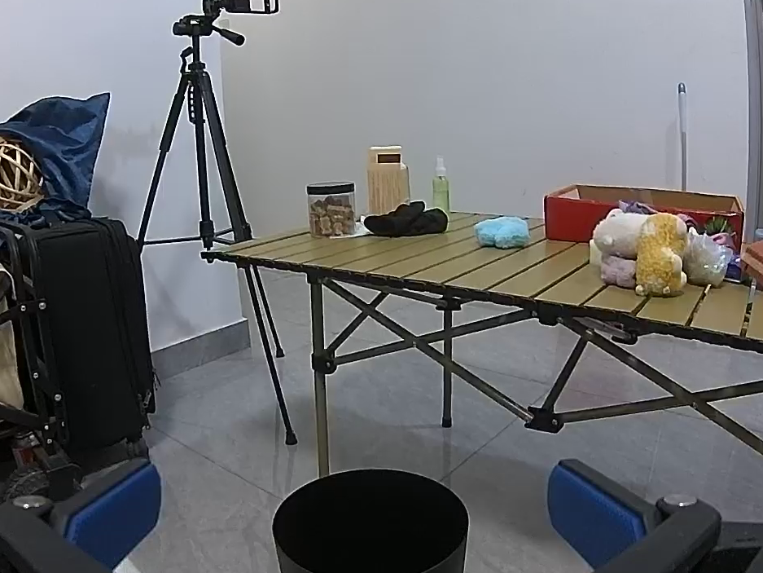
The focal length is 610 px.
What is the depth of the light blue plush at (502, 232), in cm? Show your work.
Physical span ~ 8.1 cm
Opposite edges: (475, 232), (528, 232)
Span in the image = 528 - 475 = 53 px
Distance = focal length * physical span / span in the image = 610 * 8.1 / 53 = 93.2 cm
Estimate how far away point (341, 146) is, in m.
2.885
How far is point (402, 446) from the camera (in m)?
1.334
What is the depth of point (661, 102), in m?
1.863
